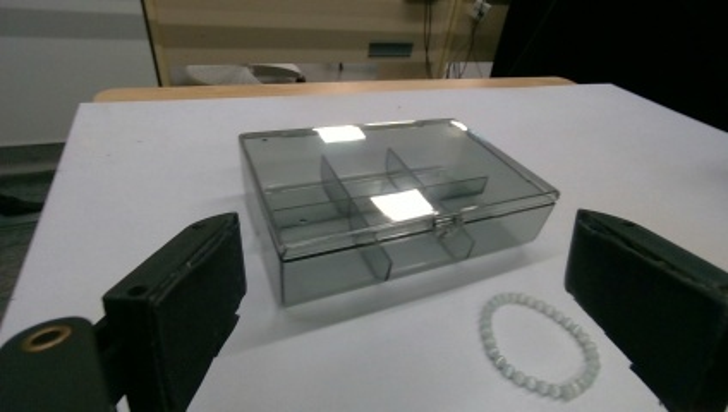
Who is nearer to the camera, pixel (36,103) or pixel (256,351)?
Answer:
pixel (256,351)
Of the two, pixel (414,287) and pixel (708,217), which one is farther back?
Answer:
pixel (708,217)
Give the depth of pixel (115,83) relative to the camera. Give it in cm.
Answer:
119
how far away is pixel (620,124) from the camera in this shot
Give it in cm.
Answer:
51
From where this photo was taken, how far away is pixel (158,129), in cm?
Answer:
34
